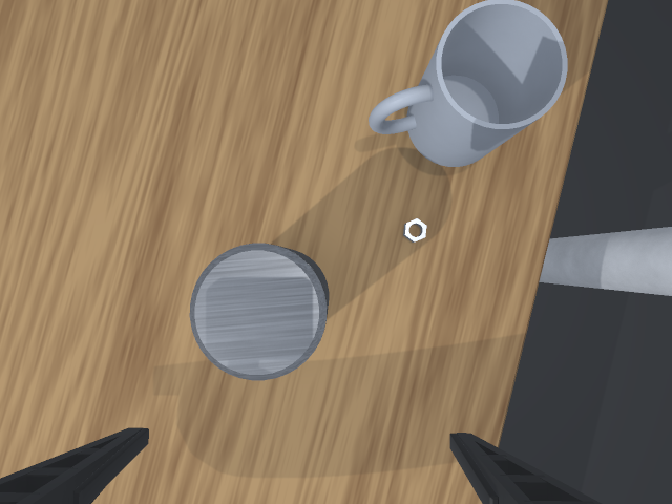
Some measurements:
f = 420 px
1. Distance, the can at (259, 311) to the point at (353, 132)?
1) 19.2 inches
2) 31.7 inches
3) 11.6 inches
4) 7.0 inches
4
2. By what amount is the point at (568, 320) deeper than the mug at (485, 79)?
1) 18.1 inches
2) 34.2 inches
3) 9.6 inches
2
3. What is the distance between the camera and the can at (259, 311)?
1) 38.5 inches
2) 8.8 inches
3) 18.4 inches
2
